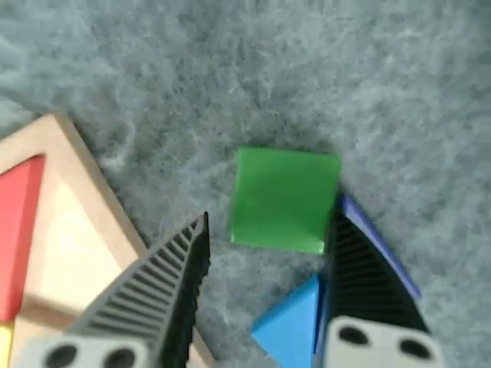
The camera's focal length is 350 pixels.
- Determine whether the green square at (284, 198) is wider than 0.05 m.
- No
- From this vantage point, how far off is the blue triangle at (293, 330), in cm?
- Roughly 13.2 cm.
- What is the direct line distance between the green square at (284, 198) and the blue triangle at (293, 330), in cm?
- Close to 5.2 cm.
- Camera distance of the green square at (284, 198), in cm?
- Maybe 11.9 cm.
